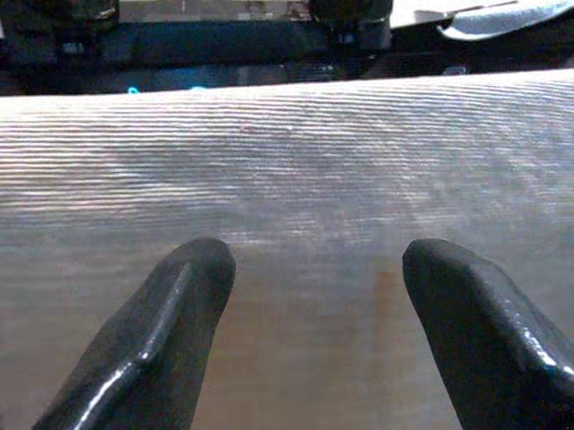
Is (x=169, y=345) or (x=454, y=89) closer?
(x=169, y=345)

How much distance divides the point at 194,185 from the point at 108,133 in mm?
27

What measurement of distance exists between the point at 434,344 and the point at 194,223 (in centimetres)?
6.9

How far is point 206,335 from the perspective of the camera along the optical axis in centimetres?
8.6

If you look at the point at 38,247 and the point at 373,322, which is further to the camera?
the point at 373,322

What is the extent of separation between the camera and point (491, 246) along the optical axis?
124 millimetres

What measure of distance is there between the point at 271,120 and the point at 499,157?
0.077 metres

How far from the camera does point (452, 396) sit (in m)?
0.078

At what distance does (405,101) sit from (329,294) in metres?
0.065

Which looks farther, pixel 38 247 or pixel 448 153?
pixel 448 153

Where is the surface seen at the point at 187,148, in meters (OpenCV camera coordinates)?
(-0.029, -0.019, 0.099)

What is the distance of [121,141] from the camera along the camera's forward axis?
0.097 meters

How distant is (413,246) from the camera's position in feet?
0.335

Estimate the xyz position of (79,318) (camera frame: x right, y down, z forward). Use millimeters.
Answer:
(-60, 29, 102)

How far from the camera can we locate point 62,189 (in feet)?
0.307

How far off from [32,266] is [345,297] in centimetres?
9.0

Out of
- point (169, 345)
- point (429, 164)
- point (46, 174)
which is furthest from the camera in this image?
point (429, 164)

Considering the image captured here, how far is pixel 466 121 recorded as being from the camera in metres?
0.118

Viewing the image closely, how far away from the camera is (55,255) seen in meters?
0.095

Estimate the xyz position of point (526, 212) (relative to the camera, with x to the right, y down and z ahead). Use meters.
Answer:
(0.080, -0.001, 0.124)

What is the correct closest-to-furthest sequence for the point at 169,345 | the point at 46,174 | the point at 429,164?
1. the point at 169,345
2. the point at 46,174
3. the point at 429,164

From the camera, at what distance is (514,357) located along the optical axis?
5.8cm

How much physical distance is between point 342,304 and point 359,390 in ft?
0.113
